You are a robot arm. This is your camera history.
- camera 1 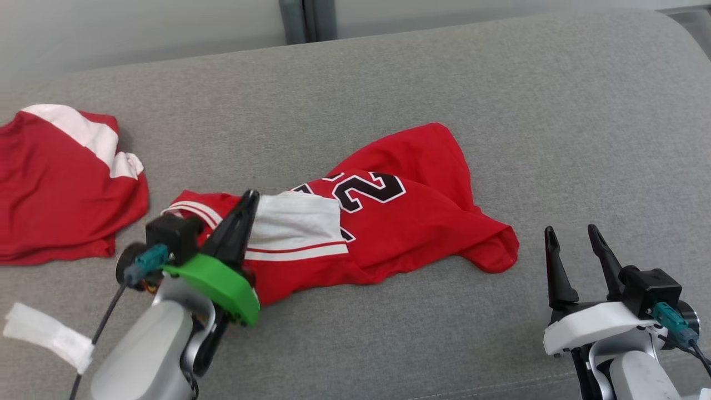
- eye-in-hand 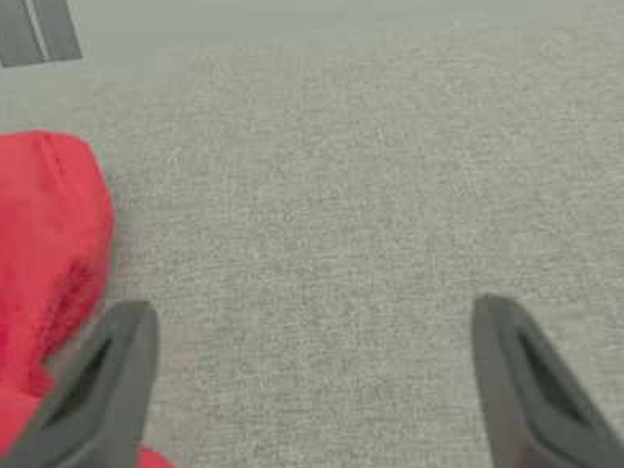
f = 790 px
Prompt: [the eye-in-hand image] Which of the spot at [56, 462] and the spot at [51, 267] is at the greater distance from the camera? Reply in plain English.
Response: The spot at [51, 267], by depth.

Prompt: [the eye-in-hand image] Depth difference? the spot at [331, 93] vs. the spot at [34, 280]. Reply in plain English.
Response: Just about 140 mm.

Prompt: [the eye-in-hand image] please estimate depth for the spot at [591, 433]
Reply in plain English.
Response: 84 mm, roughly.

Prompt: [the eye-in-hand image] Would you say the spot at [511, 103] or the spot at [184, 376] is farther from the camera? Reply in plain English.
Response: Probably the spot at [511, 103].

